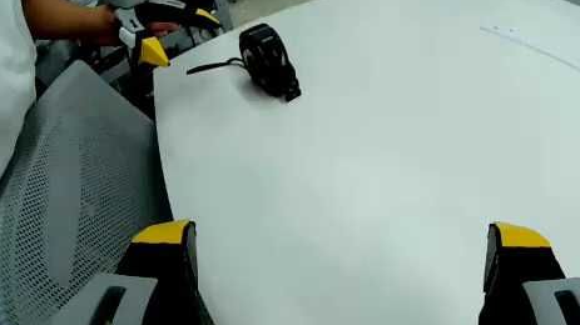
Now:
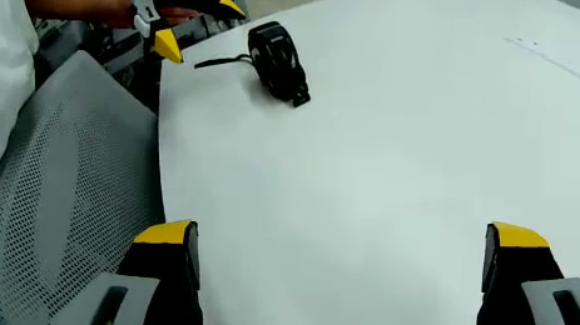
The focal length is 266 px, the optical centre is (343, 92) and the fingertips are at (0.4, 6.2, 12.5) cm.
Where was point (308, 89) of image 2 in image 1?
[298, 84]
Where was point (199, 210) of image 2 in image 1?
[199, 210]
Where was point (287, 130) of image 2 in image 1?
[281, 129]
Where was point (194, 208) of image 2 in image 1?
[194, 208]
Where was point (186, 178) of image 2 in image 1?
[185, 179]
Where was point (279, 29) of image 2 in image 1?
[269, 30]
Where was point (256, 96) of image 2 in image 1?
[249, 95]
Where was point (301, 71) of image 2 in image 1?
[291, 68]
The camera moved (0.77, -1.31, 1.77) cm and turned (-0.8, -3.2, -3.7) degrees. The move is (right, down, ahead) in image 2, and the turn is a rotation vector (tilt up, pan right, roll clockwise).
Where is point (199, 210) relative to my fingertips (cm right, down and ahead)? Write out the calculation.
Same point in image 1: (199, 210)
Lens distortion: too large to triangulate
Depth ≈ 19.7 cm
Right of the camera ≈ -13.0 cm
Down from the camera ≈ 10.6 cm
Offset = (right, down, depth) - fingertips = (-13.0, 10.6, 19.7) - (0.4, 6.2, 12.5) = (-13.4, 4.4, 7.2) cm
If I closed now, would that point be between the fingertips? no
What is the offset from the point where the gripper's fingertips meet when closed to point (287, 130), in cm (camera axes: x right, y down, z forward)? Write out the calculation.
Same point in image 1: (281, 129)
Lens distortion: small
Corrected for the turn = (281, 129) rotated by (0.8, 3.2, 3.7) degrees = (294, 121)
Shift in y = 121 - 130 = -9 px, too small to triangulate
Depth ≈ 28.2 cm
Right of the camera ≈ -6.1 cm
Down from the camera ≈ 4.1 cm
Offset = (right, down, depth) - fingertips = (-6.1, 4.1, 28.2) - (0.4, 6.2, 12.5) = (-6.5, -2.1, 15.7) cm
If I closed now, would that point be between the fingertips? no
